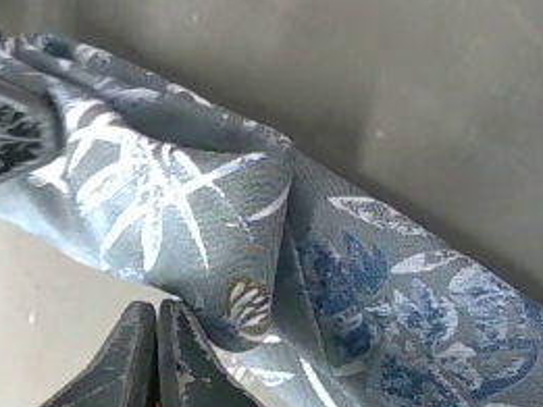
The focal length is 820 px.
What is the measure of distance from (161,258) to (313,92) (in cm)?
3.8

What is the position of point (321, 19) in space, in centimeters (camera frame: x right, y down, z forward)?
(0.8, -3.0, 13.5)

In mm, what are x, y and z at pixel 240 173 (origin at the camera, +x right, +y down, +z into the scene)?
(-5, -5, 126)

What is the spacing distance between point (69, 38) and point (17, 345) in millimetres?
98

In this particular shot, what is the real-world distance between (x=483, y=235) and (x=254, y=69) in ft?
0.160

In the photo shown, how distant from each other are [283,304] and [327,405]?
0.064 ft

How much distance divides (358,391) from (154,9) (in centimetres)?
8.0

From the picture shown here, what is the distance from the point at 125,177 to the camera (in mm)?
136

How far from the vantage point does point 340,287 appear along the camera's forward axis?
0.132m

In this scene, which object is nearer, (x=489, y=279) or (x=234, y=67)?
(x=489, y=279)

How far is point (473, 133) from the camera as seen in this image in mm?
124

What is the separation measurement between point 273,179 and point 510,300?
0.127 feet

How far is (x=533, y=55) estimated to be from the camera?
116mm

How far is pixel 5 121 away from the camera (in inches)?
5.67

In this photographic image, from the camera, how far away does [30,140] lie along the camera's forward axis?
14.4 cm

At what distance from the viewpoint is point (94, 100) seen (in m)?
0.143

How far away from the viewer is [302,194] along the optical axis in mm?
136

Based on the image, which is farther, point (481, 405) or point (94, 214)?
point (94, 214)

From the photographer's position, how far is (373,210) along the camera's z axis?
0.132m

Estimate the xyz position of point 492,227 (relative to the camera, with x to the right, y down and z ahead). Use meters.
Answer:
(0.032, 0.004, 0.126)

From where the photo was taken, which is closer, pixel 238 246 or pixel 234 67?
pixel 238 246
